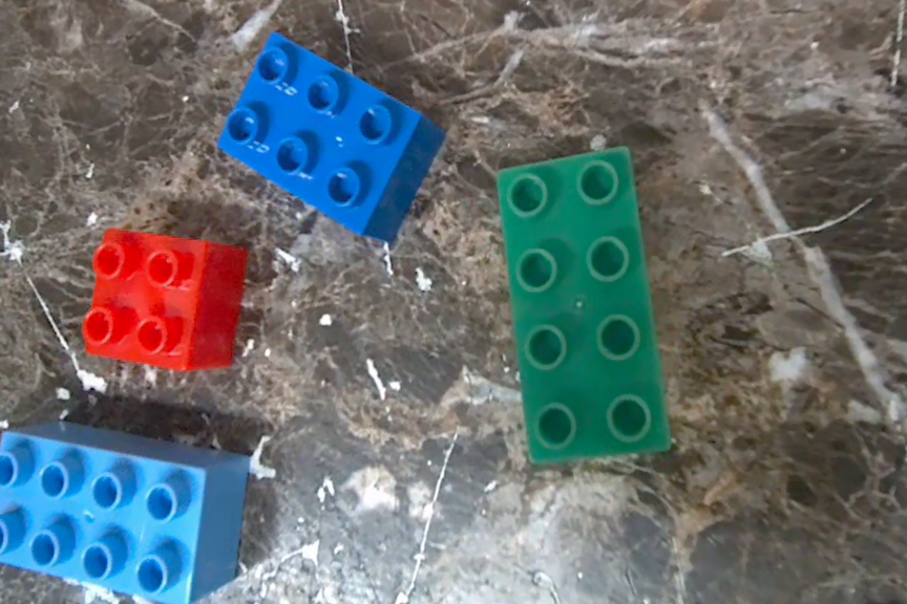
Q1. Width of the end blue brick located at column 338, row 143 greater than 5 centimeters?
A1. No.

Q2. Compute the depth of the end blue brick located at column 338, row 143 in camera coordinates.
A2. 17.7 centimeters.

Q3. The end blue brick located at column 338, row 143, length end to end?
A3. 5.2 centimeters.

